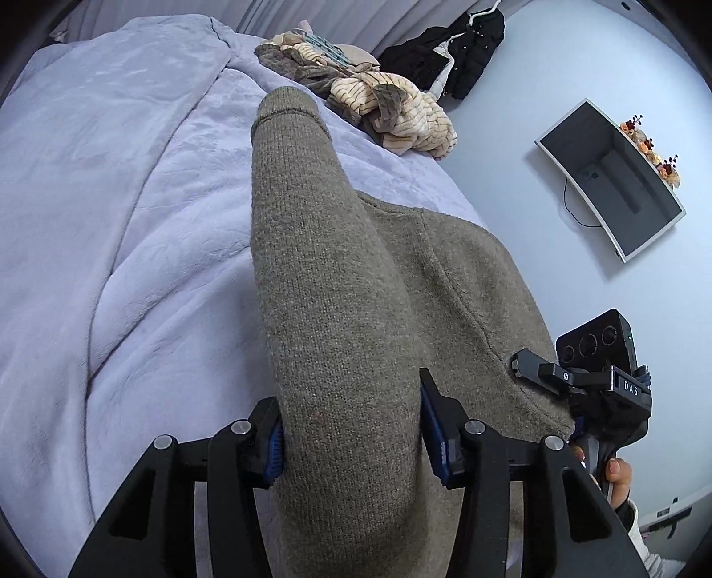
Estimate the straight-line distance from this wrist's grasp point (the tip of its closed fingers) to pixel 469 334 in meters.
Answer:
0.075

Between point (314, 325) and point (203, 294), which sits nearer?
point (314, 325)

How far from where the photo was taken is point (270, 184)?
10.4 centimetres

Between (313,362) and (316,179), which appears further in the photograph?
(316,179)

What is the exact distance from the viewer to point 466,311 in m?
0.162

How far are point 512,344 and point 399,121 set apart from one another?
559 mm

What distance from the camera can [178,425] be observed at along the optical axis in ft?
0.497

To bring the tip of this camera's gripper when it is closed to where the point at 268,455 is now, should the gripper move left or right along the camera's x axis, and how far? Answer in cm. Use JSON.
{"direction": "left", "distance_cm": 2.7}

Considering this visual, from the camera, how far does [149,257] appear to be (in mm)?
186

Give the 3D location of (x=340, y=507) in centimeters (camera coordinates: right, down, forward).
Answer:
(-0.6, 6.7, 7.3)

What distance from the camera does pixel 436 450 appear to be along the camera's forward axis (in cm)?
7.6

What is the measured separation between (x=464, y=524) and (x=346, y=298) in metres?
0.078

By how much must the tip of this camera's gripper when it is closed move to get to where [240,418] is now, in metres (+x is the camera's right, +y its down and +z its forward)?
(-0.088, 0.050, 0.049)

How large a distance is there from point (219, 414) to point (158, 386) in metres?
0.052

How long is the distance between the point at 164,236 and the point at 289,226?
7.44 inches

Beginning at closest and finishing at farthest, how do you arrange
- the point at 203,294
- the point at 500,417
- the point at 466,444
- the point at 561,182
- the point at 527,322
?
the point at 466,444 → the point at 500,417 → the point at 527,322 → the point at 203,294 → the point at 561,182

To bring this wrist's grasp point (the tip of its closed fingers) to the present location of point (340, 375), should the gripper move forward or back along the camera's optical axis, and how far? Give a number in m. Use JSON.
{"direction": "back", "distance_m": 0.046}

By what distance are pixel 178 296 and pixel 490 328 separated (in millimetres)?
239

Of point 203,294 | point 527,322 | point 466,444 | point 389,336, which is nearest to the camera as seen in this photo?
point 466,444

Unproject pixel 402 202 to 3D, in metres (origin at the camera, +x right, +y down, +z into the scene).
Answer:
(0.075, -0.171, 0.436)

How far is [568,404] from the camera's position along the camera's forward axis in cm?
14.3

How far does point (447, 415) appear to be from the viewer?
3.37 inches

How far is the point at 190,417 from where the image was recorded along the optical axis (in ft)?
0.523

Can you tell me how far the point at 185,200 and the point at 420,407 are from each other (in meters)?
0.294

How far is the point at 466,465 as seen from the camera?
6.6cm

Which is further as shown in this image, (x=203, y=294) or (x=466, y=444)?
(x=203, y=294)

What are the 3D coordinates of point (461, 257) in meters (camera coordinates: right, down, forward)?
(0.074, -0.034, 0.187)
